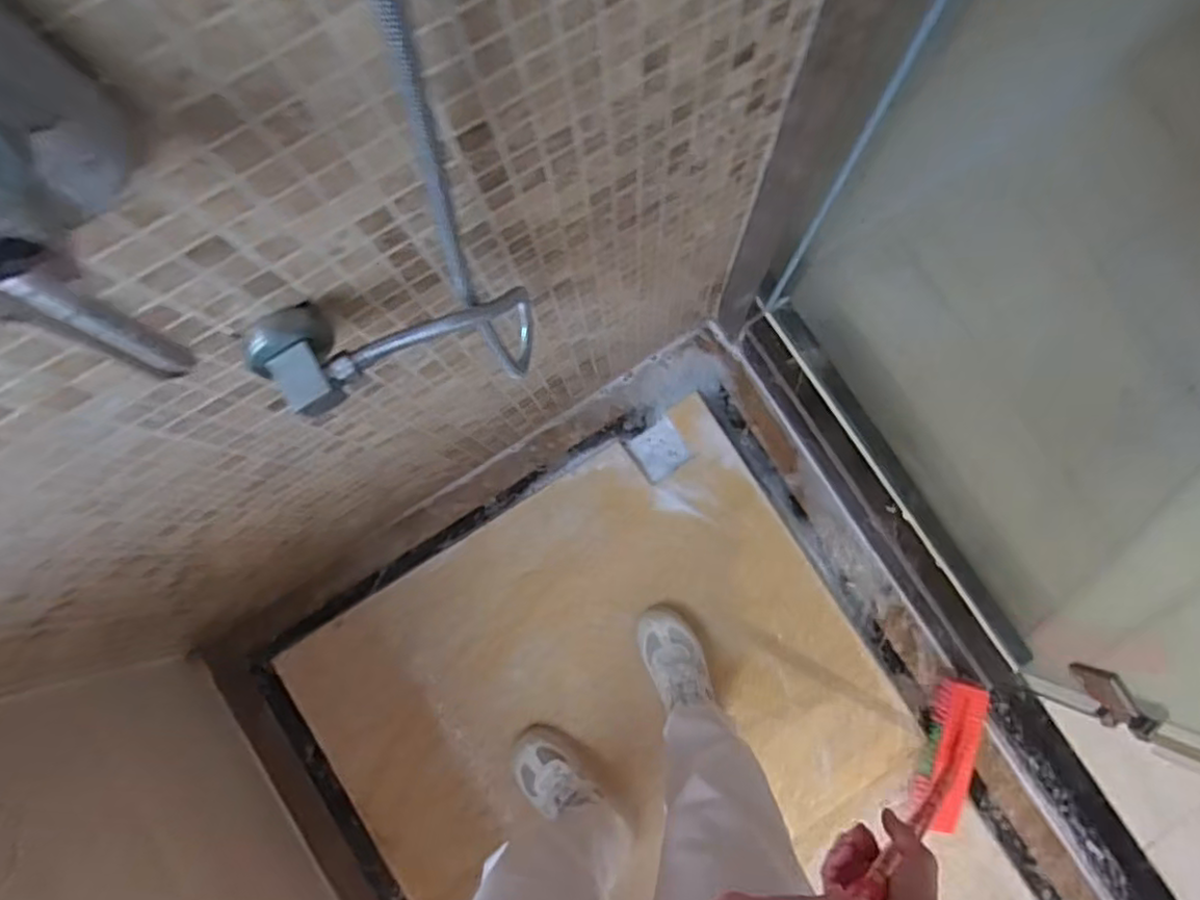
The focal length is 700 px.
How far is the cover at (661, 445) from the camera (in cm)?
128.6
